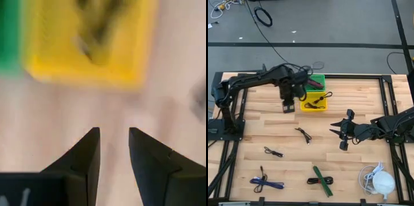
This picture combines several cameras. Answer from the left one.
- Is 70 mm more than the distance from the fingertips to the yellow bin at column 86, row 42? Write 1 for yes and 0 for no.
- 0
